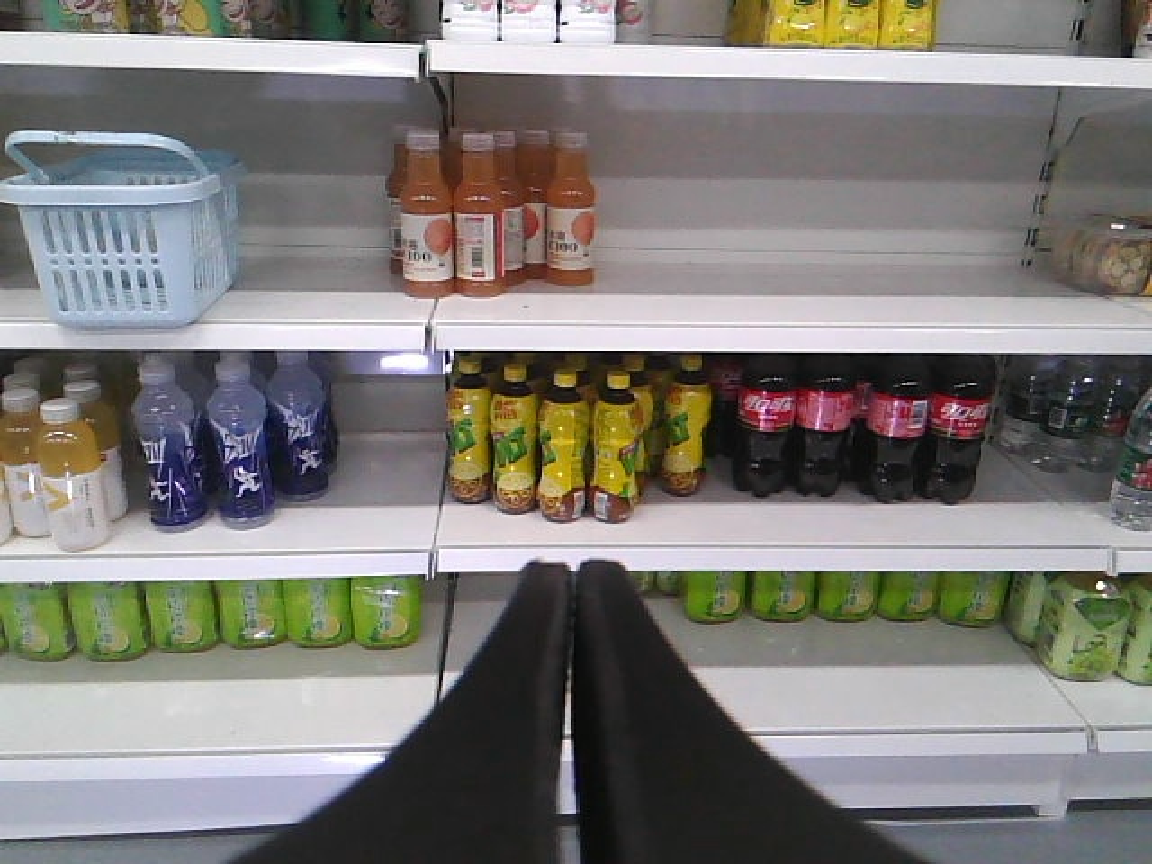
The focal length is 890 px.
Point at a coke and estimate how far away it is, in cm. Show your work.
Location: (765, 409)
Edges: (740, 422), (790, 427)
Size in pixels = √((790 − 740)² + (427 − 422)²) = 50 px
Actual size ≈ 6.8 cm
Distance = focal length × actual size / size in pixels = 890 × 6.8 / 50 = 121.0 cm
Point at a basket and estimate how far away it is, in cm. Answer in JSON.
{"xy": [130, 224], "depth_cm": 90.8}
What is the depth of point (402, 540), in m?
1.145
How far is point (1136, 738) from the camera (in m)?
1.218
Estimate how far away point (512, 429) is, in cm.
115.8
